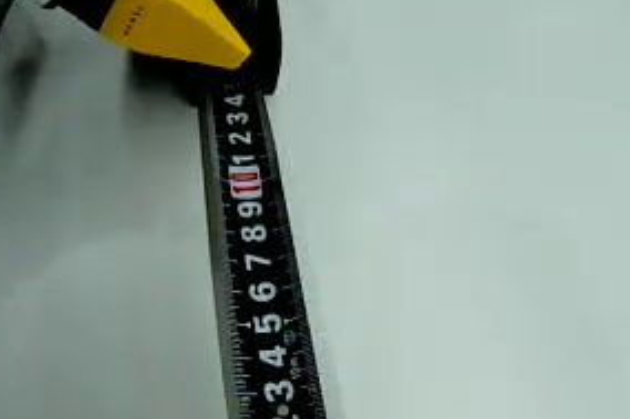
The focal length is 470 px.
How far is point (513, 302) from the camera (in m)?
0.144
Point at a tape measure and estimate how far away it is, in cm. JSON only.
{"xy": [271, 360], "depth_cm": 12.1}
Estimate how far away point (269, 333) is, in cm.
12.5
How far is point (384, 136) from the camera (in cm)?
17.1
